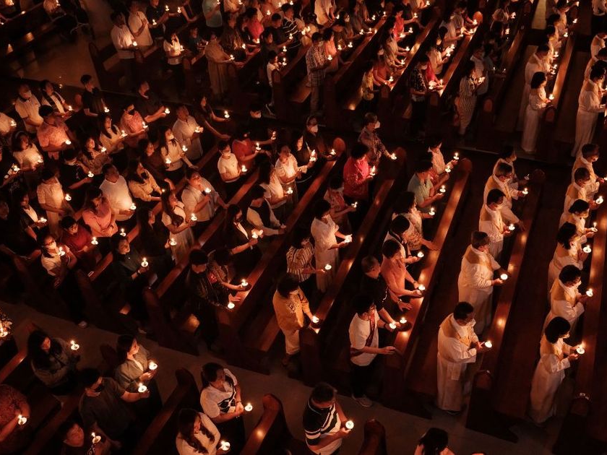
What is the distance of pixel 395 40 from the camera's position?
987cm

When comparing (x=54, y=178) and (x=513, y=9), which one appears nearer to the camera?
(x=54, y=178)

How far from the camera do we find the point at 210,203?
7.69 meters

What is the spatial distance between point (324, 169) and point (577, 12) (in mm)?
5939

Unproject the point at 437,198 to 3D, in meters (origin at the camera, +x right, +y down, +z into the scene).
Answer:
(1.62, -0.34, 7.61)

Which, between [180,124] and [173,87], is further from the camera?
[173,87]

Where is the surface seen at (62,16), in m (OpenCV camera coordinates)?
(-4.73, -4.16, 12.94)

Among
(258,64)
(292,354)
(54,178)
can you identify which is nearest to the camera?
(292,354)

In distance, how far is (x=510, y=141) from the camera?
938 cm

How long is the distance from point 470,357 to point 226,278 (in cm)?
250

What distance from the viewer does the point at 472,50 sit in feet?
34.5

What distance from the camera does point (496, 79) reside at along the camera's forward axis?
9906 mm

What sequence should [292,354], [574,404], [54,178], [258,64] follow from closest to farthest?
[574,404]
[292,354]
[54,178]
[258,64]

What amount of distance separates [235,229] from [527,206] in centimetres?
342

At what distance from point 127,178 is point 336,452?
4.48 metres

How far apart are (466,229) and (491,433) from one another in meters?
2.81

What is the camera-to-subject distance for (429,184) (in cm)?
723

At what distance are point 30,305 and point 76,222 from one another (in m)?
1.39

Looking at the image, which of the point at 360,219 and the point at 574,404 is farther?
the point at 360,219

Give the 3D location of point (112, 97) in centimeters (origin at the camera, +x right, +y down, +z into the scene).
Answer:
(-322, -220, 1104)

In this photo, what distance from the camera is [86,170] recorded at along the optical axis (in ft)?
27.9

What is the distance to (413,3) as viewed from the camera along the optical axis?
11.3 metres

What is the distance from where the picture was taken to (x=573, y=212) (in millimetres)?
6526
